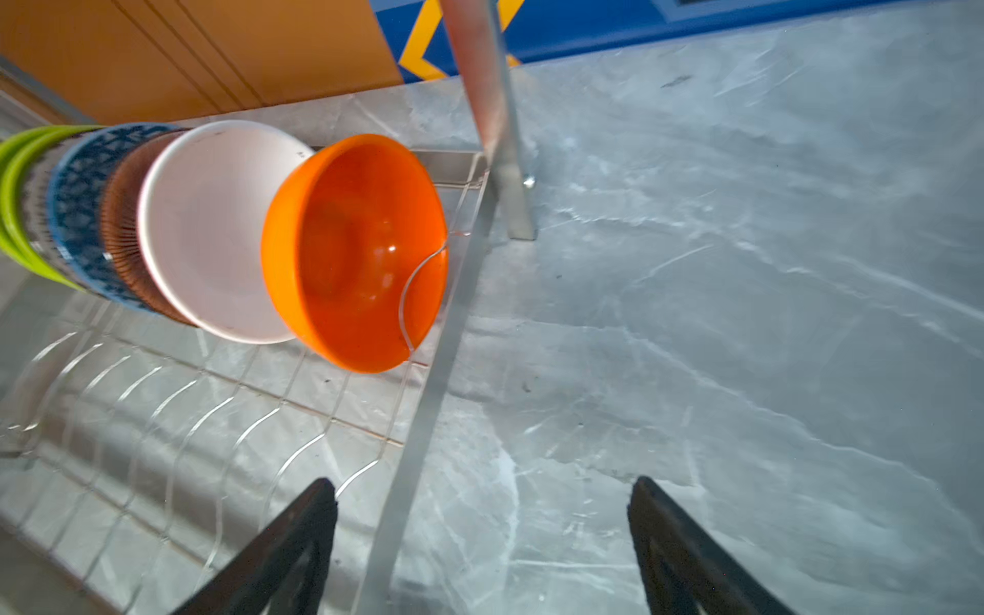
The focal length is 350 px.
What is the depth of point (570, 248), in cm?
25.0
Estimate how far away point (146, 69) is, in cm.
42.9
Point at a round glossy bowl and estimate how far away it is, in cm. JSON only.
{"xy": [356, 225], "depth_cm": 21.2}
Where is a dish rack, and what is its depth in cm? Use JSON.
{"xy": [169, 432], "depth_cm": 27.3}
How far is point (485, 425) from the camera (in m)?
0.22
